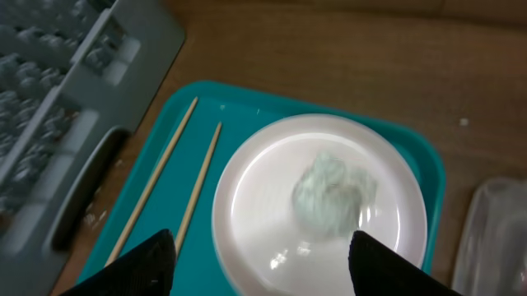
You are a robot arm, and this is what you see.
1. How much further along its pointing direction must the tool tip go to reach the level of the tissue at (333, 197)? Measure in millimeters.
137
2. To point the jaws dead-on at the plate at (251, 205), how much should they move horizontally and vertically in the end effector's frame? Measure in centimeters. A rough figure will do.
left by 1, down by 9
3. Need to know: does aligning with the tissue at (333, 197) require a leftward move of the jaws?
no
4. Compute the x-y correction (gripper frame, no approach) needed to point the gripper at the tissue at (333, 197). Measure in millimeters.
right by 67, down by 77
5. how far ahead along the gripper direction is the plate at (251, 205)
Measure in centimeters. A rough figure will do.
14
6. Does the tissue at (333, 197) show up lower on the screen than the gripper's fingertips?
no
